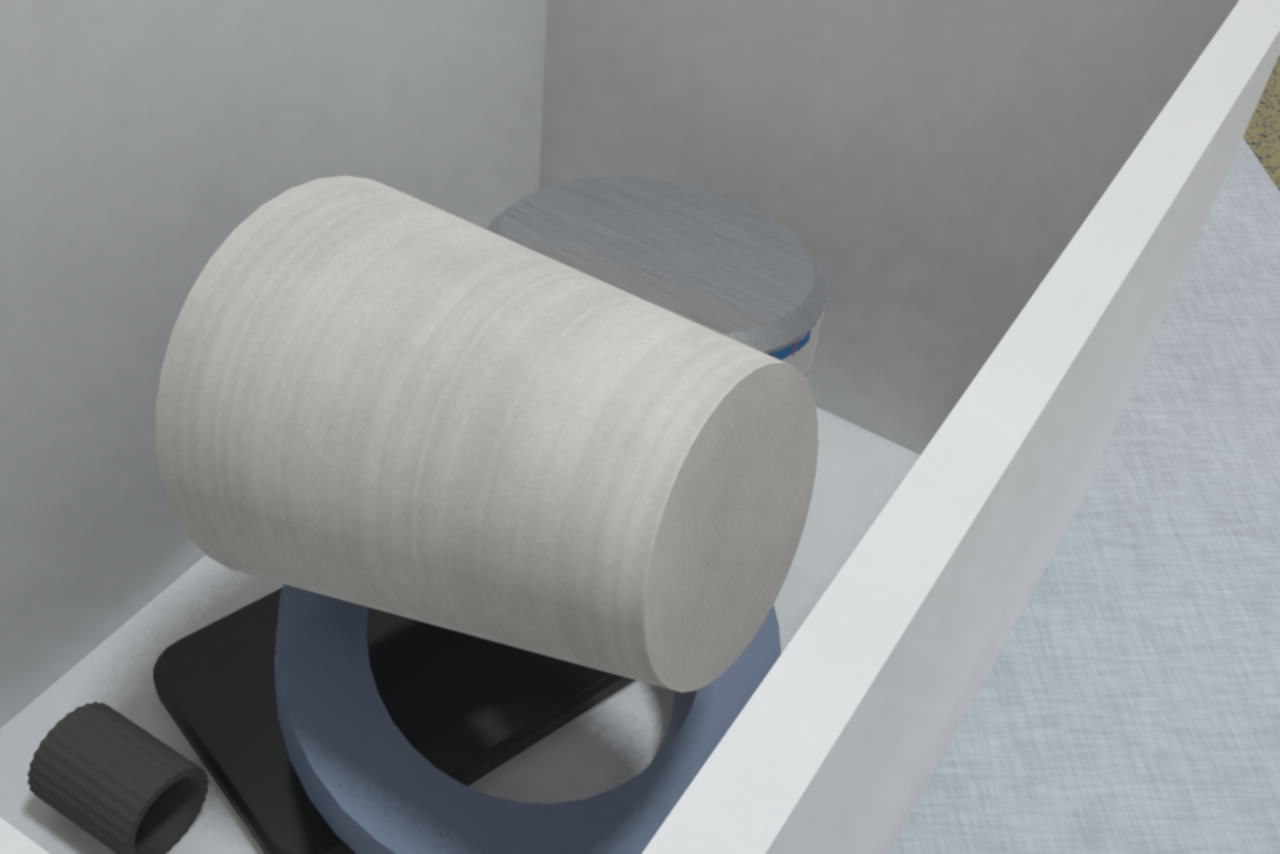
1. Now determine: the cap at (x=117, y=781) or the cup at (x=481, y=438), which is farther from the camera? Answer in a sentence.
The more distant is the cap.
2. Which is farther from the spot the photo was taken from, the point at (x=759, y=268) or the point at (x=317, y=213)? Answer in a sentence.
That's the point at (x=759, y=268).
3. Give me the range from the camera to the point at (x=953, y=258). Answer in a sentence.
The depth is 14.9 in.
